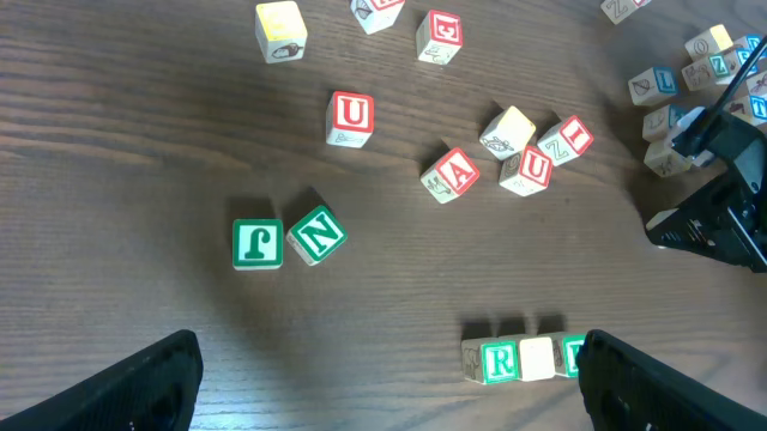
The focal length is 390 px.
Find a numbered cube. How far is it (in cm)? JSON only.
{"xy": [257, 241], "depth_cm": 24.6}
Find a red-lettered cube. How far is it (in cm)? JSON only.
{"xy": [350, 115], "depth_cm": 28.4}
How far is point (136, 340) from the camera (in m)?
0.24
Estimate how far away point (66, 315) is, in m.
0.23
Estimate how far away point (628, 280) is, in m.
0.38
